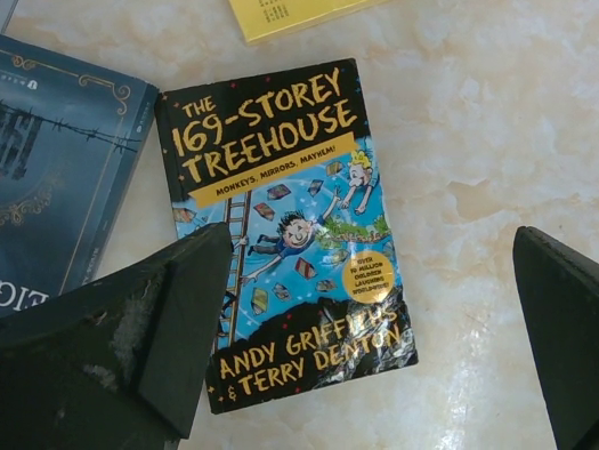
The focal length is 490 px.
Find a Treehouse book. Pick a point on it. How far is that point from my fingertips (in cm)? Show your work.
Where the fingertips would meet: at (368, 240), depth ~ 14.9 cm
Treehouse book: at (265, 135), depth ~ 30.7 cm
Ahead = object depth - fingertip depth = 30.7 - 14.9 = 15.8 cm
Right of the fingertips ~ -6.4 cm
Down from the fingertips ~ -4.5 cm
Straight-line distance = sqrt(ahead**2 + right**2 + down**2) = sqrt(15.8**2 + (-6.4)**2 + (-4.5)**2) = 17.6 cm
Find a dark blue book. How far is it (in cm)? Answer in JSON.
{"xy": [13, 123], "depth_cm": 28.1}
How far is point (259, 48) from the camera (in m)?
0.333
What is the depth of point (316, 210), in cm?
30.7
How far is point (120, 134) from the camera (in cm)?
28.5
